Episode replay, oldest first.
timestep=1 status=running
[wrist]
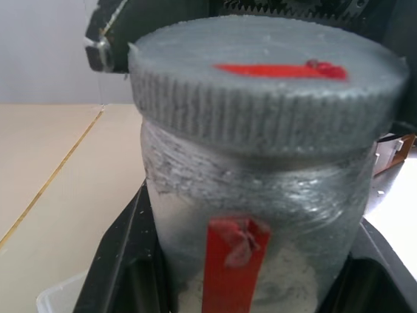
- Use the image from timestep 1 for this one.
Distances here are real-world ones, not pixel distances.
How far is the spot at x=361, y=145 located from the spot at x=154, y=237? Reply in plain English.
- Best guess: 4.6 centimeters.
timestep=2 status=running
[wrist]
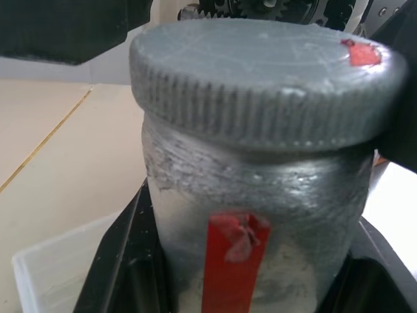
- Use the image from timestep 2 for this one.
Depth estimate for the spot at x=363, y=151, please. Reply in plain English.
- It's 5.7 centimeters away.
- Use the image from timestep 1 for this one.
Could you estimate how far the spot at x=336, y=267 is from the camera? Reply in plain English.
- 6.1 centimeters from the camera.
